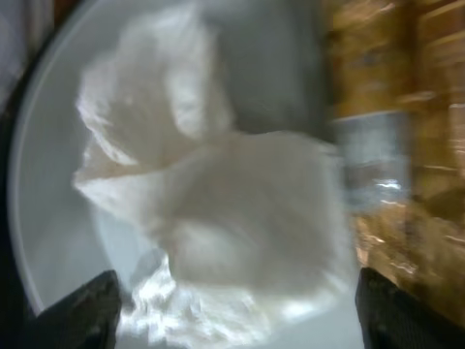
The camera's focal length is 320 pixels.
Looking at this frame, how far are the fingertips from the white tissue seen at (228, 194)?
1.1in
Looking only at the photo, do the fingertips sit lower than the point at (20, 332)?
no
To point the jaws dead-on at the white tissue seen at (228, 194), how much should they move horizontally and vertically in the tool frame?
0.1in to the left, 1.0in up
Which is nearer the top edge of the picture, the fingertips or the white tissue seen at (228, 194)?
the white tissue seen at (228, 194)
